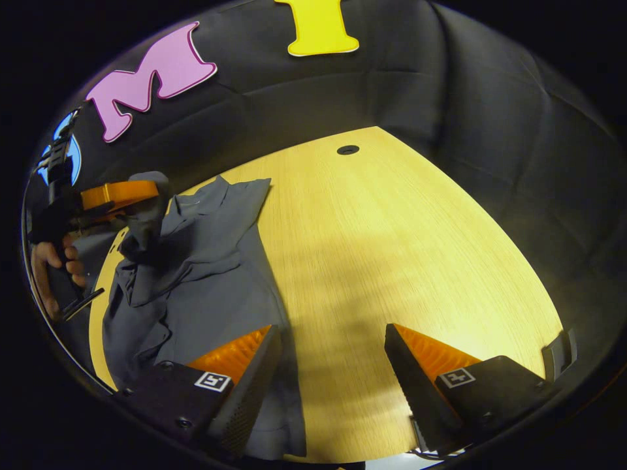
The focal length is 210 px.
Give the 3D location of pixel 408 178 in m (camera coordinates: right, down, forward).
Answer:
(0.170, -0.117, 0.337)

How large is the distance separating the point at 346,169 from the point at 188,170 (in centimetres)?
46.3

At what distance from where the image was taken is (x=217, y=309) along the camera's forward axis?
256mm

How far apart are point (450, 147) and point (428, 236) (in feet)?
1.395

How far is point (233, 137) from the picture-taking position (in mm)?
472

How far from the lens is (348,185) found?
0.368 meters

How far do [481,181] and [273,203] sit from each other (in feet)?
1.768

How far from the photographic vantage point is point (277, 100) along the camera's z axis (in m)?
0.401

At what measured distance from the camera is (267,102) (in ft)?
1.315

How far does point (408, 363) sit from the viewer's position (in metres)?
0.083

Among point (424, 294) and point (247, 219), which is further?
point (247, 219)

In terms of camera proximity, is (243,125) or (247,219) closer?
(247,219)

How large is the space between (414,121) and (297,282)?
0.582 metres

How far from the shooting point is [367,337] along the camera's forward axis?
0.190 m

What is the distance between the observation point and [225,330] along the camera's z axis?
0.751 feet

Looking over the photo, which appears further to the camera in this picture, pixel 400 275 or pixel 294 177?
pixel 294 177

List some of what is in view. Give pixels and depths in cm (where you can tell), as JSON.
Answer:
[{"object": "garment", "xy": [201, 274], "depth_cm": 30.2}, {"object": "table", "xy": [403, 261], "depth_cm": 23.7}, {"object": "sleeve", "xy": [145, 215]}]

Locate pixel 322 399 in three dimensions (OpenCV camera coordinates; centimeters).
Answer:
(0.5, 19.2, 15.2)
